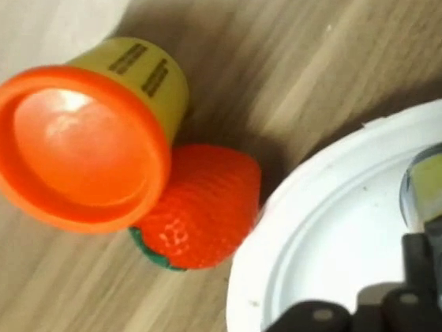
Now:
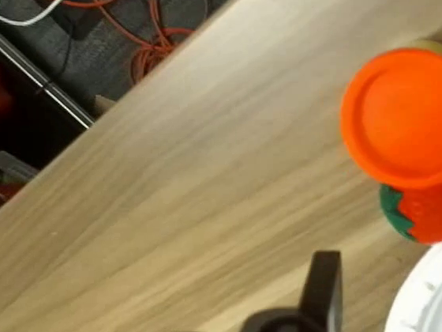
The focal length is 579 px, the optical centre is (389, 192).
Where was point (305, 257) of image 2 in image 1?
[132, 309]
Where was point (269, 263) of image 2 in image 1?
[100, 328]
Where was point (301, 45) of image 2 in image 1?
out of view
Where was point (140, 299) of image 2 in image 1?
out of view
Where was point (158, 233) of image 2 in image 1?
out of view
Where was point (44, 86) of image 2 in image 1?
out of view
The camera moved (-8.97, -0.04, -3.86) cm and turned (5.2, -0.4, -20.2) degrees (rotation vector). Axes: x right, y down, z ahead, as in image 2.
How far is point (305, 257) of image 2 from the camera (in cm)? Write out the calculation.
In image 1: (132, 309)
Lens distortion: small
Corrected for the turn = (132, 309) rotated by (-5.2, 0.4, 20.2) degrees = (99, 266)
Parallax in x = 99 − 305 = -206 px
Pixels from centre = 99 − 389 = -290 px
Depth = (focal length × move right − pixels from centre × move ahead) ÷ parallax = (579 × (-8.97) − (-290) × (-3.86)) ÷ (-206) = (-5193.63 − 1119.4) ÷ (-206) = -6313.03 ÷ (-206) = 30.6 cm
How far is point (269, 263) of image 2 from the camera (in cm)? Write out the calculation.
In image 1: (100, 328)
Lens distortion: small
Corrected for the turn = (100, 328) rotated by (-5.2, 0.4, 20.2) degrees = (61, 273)
Parallax in x = 61 − 269 = -208 px
Pixels from centre = 61 − 389 = -328 px
Depth = (focal length × move right − pixels from centre × move ahead) ÷ parallax = (579 × (-8.97) − (-328) × (-3.86)) ÷ (-208) = (-5193.63 − 1266.08) ÷ (-208) = -6459.71 ÷ (-208) = 31.1 cm
